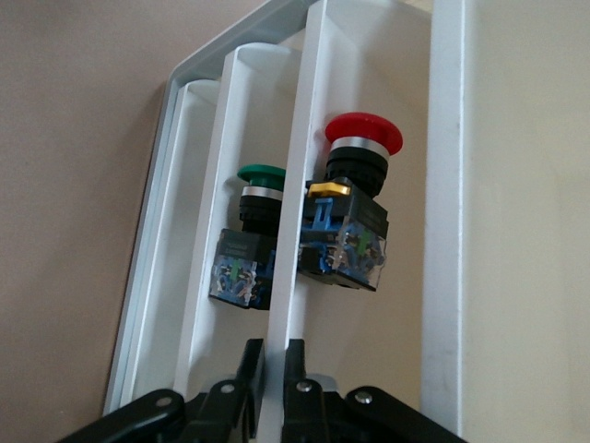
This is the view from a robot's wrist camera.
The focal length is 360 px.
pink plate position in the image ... Not in view
red-capped button position in the image ... (360,138)
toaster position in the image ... Not found
green-capped button pixel ... (262,176)
